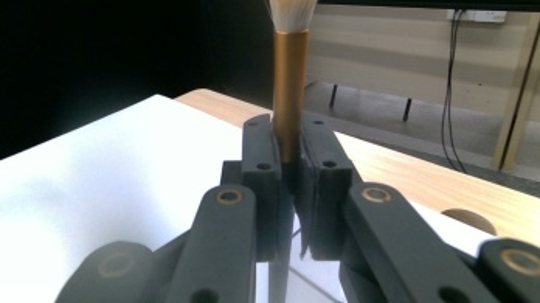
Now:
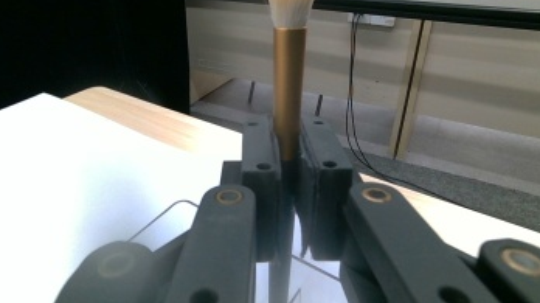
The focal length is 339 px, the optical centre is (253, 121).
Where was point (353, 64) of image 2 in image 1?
[452, 66]
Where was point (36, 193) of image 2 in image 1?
[162, 184]
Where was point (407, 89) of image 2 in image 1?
[519, 93]
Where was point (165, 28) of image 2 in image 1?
[252, 33]
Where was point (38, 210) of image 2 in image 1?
[165, 200]
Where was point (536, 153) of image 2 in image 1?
out of view
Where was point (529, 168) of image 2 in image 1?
out of view
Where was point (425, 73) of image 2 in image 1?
out of view
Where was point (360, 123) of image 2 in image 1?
[458, 130]
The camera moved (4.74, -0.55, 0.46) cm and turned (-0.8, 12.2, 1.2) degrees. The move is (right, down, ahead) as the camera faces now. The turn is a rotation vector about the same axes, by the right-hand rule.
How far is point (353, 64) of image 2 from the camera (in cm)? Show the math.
Same point in image 1: (452, 66)
Lens distortion: small
With the camera's turn undone = (452, 66) rotated by (0.8, -12.2, -1.2) degrees = (364, 63)
Parallax in x = 364 - 353 = 11 px
Pixels from centre = 364 - 253 = 111 px
Depth = (focal length · move right - pixels from centre · move ahead) / parallax = (339 · 4.74 - 111 · 0.46) / 11 = (1606.86 - 51.06) / 11 = 1555.8 / 11 = 141.4 cm
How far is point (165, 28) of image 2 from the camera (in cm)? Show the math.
Same point in image 1: (252, 33)
Lens distortion: small
With the camera's turn undone = (252, 33) rotated by (0.8, -12.2, -1.2) degrees = (177, 27)
Parallax in x = 177 - 165 = 12 px
Pixels from centre = 177 - 253 = -76 px
Depth = (focal length · move right - pixels from centre · move ahead) / parallax = (339 · 4.74 - (-76) · 0.46) / 12 = (1606.86 - (-34.96)) / 12 = 1641.82 / 12 = 136.8 cm
